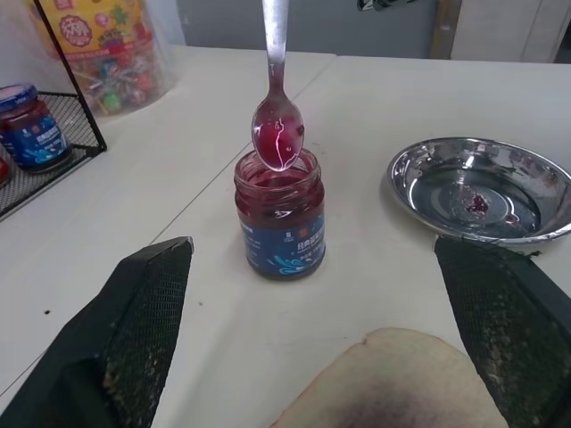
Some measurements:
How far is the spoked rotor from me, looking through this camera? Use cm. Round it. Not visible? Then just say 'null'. null
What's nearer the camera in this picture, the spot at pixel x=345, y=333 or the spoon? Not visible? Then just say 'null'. the spoon
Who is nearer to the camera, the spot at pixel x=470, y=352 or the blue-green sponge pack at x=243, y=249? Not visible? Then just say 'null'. null
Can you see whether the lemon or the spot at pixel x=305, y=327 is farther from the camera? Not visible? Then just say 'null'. null
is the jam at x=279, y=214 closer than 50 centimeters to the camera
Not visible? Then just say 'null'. yes
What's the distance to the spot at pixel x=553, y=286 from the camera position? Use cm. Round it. 7 centimeters
